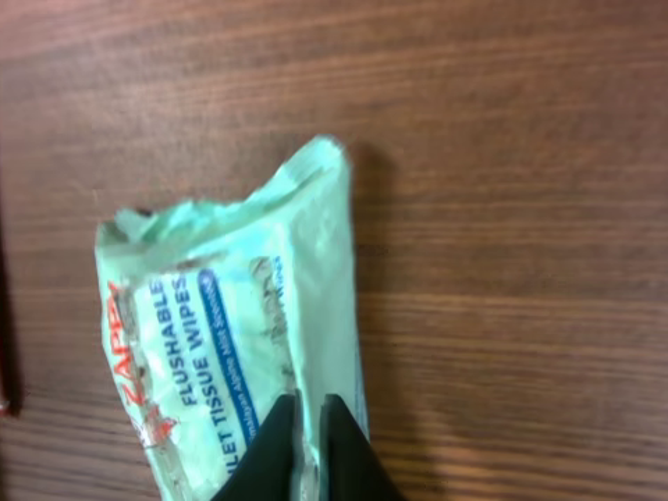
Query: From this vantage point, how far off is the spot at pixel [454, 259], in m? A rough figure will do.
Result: About 0.12 meters from the camera.
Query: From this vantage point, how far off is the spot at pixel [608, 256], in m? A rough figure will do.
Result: About 0.11 meters from the camera.
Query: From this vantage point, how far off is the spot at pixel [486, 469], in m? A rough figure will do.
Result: About 0.13 meters from the camera.
